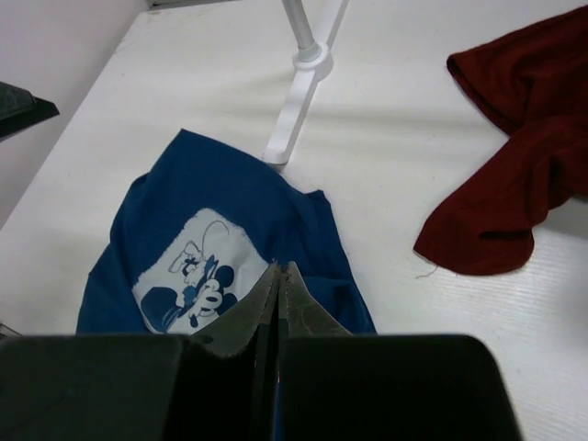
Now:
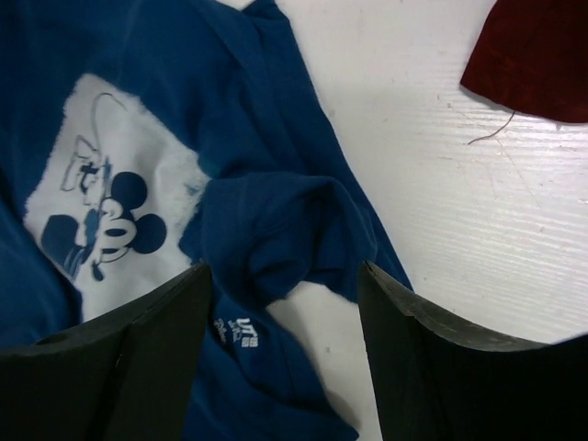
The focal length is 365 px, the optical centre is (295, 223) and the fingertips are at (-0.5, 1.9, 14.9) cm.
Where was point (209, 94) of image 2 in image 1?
[282, 232]
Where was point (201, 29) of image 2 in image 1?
[284, 199]
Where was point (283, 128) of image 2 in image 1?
[322, 256]
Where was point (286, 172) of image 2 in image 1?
[321, 277]
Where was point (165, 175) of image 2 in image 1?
[245, 272]
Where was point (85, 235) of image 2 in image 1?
[184, 300]
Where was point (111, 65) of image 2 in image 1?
[226, 207]
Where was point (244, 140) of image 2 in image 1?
[298, 259]
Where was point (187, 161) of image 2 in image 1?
[261, 266]
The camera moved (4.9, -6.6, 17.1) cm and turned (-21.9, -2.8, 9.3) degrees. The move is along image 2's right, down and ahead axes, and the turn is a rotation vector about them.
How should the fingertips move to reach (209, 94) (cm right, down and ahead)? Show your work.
In image 1: (282, 232)
Lens distortion: small
With the camera's turn undone = (282, 232) rotated by (21.9, 2.8, -9.3) degrees = (290, 88)
Disparity in x = 290 - 209 = 81 px
Pixels from centre = 290 - 295 = -5 px
Depth = (focal length * move right - pixels from centre * move ahead) / disparity = (365 * 4.9 - (-5) * 17.1) / 81 = (1788.5 - (-85.5)) / 81 = 1874 / 81 = 23.1 cm
Right of the camera: about -5.6 cm
Down from the camera: about -8.3 cm
From the fingertips = (right, down, depth) - fingertips = (-5.6, -8.3, 23.1) - (-0.5, 1.9, 14.9) = (-5.1, -10.2, 8.2) cm
Between the fingers? no
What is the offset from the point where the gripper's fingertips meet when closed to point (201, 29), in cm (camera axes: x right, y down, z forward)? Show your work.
In image 1: (284, 199)
Lens distortion: small
With the camera's turn undone = (284, 199) rotated by (21.9, 2.8, -9.3) degrees = (285, 49)
Disparity in x = 285 - 201 = 84 px
Pixels from centre = 285 - 295 = -10 px
Depth = (focal length * move right - pixels from centre * move ahead) / disparity = (365 * 4.9 - (-10) * 17.1) / 84 = (1788.5 - (-171)) / 84 = 1959.5 / 84 = 23.3 cm
Right of the camera: about -6.1 cm
Down from the camera: about -12.5 cm
From the fingertips = (right, down, depth) - fingertips = (-6.1, -12.5, 23.3) - (-0.5, 1.9, 14.9) = (-5.6, -14.4, 8.4) cm
Between the fingers? no
